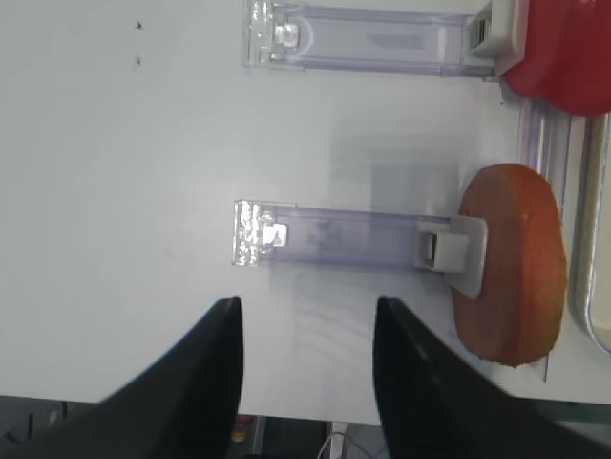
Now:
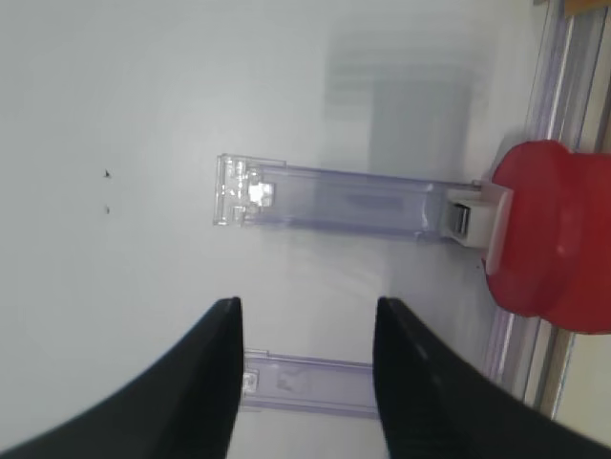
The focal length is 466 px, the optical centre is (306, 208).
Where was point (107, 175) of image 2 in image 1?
[139, 26]
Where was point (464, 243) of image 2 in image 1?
[488, 39]
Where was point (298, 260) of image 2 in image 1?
[324, 105]
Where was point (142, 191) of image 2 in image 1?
[172, 41]
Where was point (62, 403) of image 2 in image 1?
[88, 268]
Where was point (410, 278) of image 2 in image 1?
[436, 118]
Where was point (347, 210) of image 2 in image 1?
[370, 51]
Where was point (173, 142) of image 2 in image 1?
out of view
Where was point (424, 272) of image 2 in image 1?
[449, 110]
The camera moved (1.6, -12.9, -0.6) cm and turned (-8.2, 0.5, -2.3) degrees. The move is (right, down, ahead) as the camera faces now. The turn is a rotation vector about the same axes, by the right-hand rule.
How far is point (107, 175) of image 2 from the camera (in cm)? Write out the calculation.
In image 1: (139, 26)
Lens distortion: small
Without the rotation = (139, 26) rotated by (8.2, -0.5, 2.3) degrees = (132, -64)
Disparity in y = -64 - 175 = -239 px
Pixels from centre = -64 - 208 = -272 px
Depth = (focal length · move down - pixels from centre · move ahead) / disparity = (466 · (-12.9) - (-272) · (-0.6)) / (-239) = (-6011.4 - 163.2) / (-239) = -6174.6 / (-239) = 25.8 cm
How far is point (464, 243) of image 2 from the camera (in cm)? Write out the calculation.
In image 1: (488, 39)
Lens distortion: small
Without the rotation = (488, 39) rotated by (8.2, -0.5, 2.3) degrees = (503, -32)
Disparity in y = -32 - 243 = -275 px
Pixels from centre = -32 - 208 = -240 px
Depth = (focal length · move down - pixels from centre · move ahead) / disparity = (466 · (-12.9) - (-240) · (-0.6)) / (-275) = (-6011.4 - 144) / (-275) = -6155.4 / (-275) = 22.4 cm
